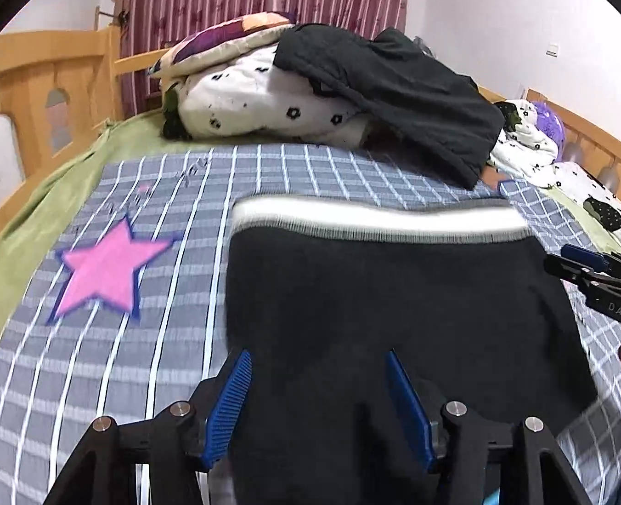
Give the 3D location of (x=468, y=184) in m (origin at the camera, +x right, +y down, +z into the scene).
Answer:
(0.311, -0.142, 0.490)

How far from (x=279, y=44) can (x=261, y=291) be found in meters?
0.51

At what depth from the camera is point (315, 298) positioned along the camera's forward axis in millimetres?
188

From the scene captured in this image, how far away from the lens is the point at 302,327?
17.1 centimetres

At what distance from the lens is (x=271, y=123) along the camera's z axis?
53.0 cm

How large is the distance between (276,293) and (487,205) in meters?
0.25

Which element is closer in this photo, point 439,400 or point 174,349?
point 439,400

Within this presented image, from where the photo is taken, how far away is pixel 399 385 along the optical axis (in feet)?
0.30

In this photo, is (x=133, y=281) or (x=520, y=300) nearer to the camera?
(x=520, y=300)

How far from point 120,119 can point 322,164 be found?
32.46 inches

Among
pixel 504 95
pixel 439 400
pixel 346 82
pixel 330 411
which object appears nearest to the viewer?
pixel 439 400

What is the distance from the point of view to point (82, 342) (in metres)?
0.18

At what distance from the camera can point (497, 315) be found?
0.19m

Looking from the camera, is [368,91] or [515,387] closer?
[515,387]

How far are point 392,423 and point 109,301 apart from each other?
26.5 centimetres

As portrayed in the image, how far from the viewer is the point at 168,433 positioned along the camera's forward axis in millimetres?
57

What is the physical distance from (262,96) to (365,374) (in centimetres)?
52.3

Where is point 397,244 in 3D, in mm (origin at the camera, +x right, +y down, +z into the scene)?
(76, -8, 239)

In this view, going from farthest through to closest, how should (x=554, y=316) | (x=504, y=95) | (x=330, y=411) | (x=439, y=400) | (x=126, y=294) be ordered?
(x=504, y=95), (x=126, y=294), (x=554, y=316), (x=330, y=411), (x=439, y=400)

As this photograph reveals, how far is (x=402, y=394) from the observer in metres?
0.09

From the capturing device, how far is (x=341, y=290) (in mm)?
197

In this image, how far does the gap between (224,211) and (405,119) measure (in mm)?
364

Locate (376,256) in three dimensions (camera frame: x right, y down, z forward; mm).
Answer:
(54, 3, 228)
